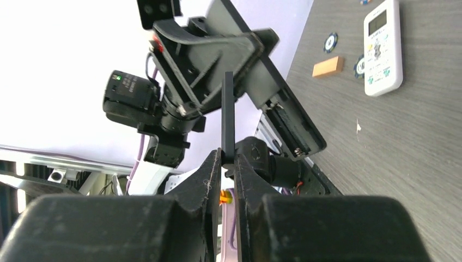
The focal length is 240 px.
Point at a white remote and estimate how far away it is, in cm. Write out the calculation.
Position in the image: (383, 46)
Edges: (364, 48), (401, 48)
Apparent size = 401 − 364 = 37 px
Actual size ≈ 5.1 cm
Depth = focal length × actual size ÷ apparent size = 240 × 5.1 ÷ 37 = 33.1 cm
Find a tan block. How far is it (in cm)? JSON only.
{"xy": [327, 66], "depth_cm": 44.0}
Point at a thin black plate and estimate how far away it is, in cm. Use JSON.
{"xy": [229, 114], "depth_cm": 15.0}
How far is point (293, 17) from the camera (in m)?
0.647
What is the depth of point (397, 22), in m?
0.305
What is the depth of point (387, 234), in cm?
3.1
